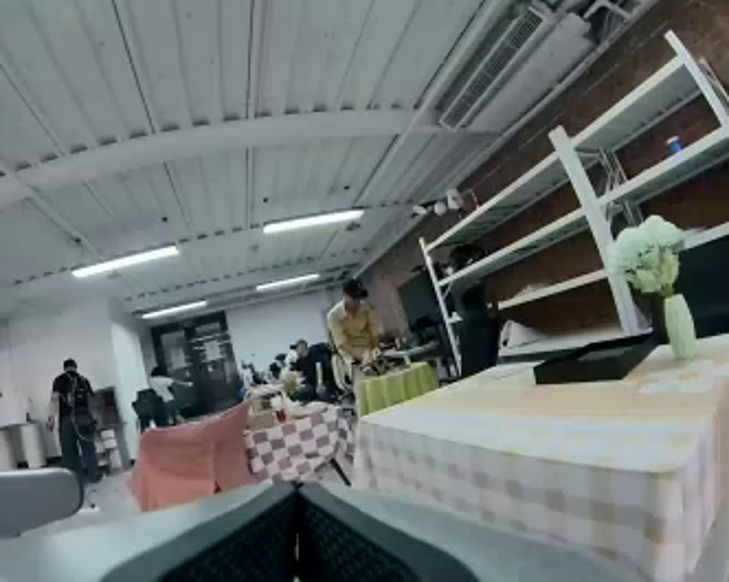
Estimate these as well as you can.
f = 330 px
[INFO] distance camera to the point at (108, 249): 326.5 cm.
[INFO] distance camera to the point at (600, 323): 267.6 cm.
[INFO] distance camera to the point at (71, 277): 335.5 cm.
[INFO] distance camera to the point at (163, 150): 206.5 cm.
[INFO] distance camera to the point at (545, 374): 75.9 cm.
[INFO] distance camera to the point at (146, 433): 112.1 cm.
